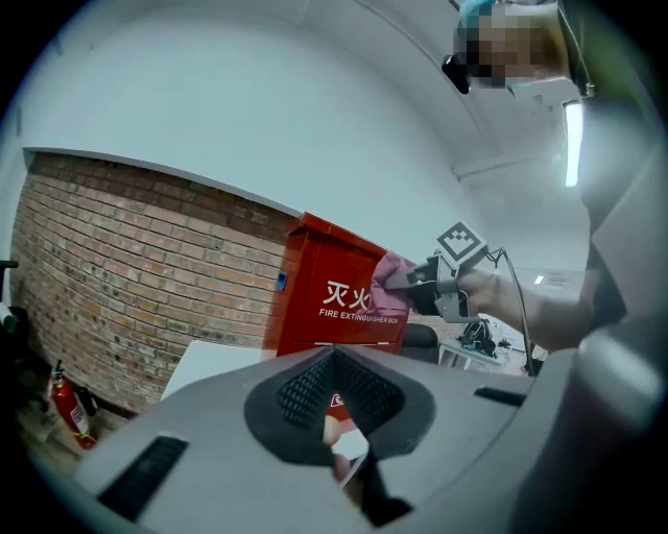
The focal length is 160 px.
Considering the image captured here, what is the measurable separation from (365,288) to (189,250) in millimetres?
730

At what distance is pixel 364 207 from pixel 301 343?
78.0 centimetres

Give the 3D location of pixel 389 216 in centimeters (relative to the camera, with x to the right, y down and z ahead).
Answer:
(35.1, -32.3, 93.9)

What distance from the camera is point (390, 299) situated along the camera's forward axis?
0.292 m

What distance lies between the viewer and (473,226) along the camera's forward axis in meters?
1.889

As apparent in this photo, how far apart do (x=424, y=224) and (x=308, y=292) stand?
123.0cm

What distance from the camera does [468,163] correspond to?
149.0cm

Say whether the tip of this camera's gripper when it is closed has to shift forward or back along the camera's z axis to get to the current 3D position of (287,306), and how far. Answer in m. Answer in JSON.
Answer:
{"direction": "forward", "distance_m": 0.143}

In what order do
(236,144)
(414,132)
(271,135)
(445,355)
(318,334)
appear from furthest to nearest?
(445,355) > (414,132) > (271,135) > (236,144) > (318,334)

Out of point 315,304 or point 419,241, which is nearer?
point 315,304

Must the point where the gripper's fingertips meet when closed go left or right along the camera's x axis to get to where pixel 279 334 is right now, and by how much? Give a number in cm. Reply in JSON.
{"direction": "left", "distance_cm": 10.3}

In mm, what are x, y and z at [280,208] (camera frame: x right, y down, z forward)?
(-236, -263, 653)

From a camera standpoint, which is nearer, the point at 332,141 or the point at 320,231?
the point at 320,231

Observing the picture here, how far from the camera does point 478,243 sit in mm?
188

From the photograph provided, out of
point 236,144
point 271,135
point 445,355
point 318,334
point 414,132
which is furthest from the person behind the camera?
point 445,355

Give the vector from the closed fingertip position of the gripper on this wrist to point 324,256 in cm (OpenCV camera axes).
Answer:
(-2.5, -7.4, 16.9)

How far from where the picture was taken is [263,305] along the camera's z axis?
0.712 m

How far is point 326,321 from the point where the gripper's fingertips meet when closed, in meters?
0.184

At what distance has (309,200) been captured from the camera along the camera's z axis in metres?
0.680

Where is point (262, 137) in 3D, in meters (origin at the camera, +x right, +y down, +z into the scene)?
(-0.316, -0.579, 0.548)

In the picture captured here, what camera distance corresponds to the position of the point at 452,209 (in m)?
1.449

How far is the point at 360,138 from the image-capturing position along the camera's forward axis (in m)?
0.808

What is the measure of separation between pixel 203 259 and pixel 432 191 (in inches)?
68.26

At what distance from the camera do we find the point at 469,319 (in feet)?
0.653

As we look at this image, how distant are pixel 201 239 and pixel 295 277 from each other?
24.08 inches

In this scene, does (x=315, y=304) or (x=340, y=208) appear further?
(x=340, y=208)

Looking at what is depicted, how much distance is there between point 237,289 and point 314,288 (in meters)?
0.558
